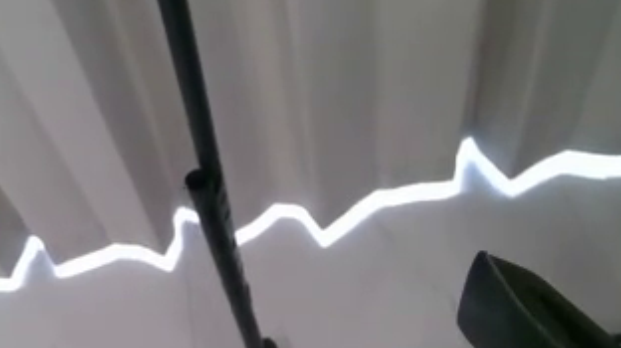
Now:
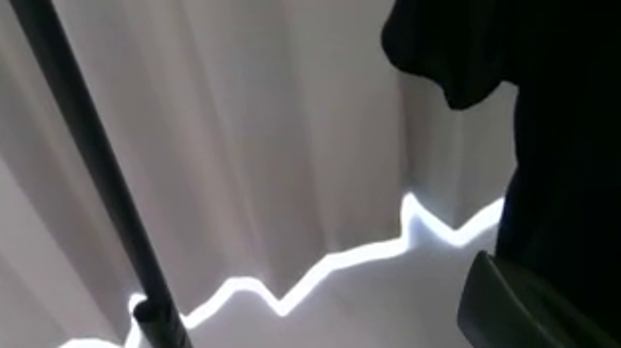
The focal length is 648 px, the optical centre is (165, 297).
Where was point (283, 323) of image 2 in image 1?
[324, 252]
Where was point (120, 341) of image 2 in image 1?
[161, 249]
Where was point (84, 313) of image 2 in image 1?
[130, 220]
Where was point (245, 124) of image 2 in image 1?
[316, 42]
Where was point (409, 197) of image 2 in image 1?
[467, 142]
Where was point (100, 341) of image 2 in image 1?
[142, 248]
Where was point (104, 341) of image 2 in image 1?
[146, 248]
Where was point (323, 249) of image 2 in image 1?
[374, 185]
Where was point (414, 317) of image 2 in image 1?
[453, 260]
